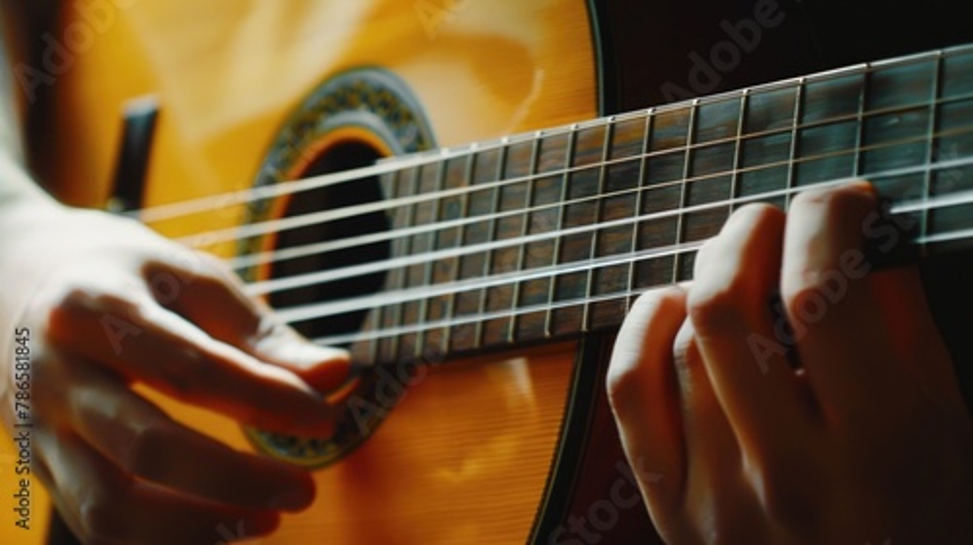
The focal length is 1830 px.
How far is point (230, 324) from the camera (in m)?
0.585
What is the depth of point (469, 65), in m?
0.569
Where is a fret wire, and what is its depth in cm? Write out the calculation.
Location: (596, 220)
Opposite edges: (584, 329), (610, 117)
Size in the image = √((610 - 584)² + (329 - 117)²) = 214 px
Physical size ≈ 5.9 cm
Distance = focal length · physical size / size in the image = 1830 · 5.9 / 214 = 50.5 cm
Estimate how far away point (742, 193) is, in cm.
47.7
